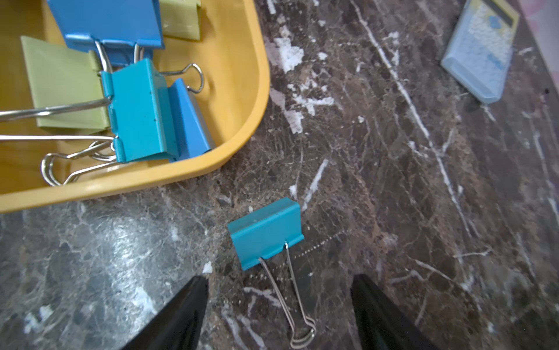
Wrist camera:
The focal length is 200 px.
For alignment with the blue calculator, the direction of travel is right.
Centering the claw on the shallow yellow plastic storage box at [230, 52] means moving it thirty-nine millimetres left and ninety-nine millimetres up.
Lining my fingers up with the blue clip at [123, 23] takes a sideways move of ninety-five millimetres left.
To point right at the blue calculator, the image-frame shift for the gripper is up.
